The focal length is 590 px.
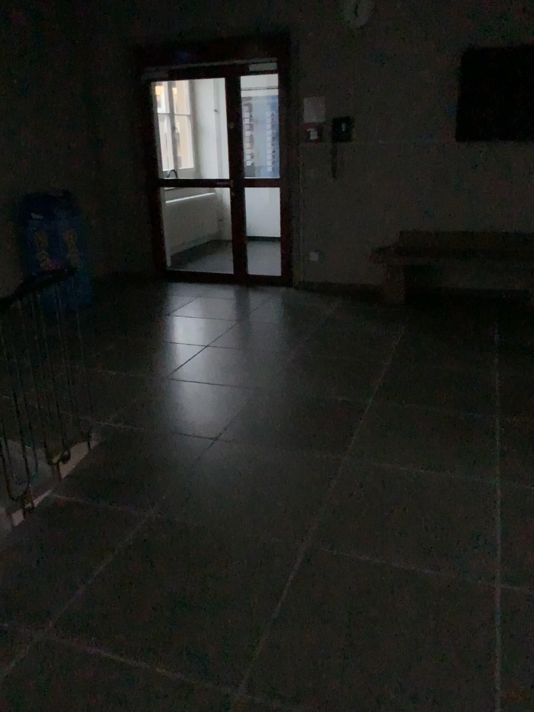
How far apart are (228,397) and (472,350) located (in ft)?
5.94

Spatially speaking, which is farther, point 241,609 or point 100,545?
point 100,545

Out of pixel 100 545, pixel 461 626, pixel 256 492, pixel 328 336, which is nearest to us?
pixel 461 626

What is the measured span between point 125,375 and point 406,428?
1.90m

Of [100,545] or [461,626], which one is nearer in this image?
[461,626]

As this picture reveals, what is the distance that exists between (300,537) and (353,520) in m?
0.24

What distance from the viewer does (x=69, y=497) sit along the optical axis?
2605mm

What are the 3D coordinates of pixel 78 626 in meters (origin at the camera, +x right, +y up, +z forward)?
(-0.61, -0.90, 1.90)

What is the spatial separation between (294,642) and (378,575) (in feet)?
1.38

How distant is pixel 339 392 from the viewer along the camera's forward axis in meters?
3.59

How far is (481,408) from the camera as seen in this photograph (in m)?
3.29

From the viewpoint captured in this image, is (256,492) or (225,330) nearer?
(256,492)

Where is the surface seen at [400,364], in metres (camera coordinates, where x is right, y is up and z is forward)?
(0.91, -0.11, 3.97)

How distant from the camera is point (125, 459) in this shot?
292 cm

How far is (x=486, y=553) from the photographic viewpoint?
85.8 inches

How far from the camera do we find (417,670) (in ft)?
5.59

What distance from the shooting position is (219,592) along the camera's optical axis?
203cm

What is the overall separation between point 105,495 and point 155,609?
775mm

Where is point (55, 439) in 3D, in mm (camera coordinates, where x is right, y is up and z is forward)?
(-1113, -483, 3119)

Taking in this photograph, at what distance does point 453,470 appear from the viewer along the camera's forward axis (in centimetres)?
271

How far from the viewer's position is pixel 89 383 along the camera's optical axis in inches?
150

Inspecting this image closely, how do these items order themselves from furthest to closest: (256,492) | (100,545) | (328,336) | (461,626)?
1. (328,336)
2. (256,492)
3. (100,545)
4. (461,626)

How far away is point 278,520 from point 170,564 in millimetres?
476
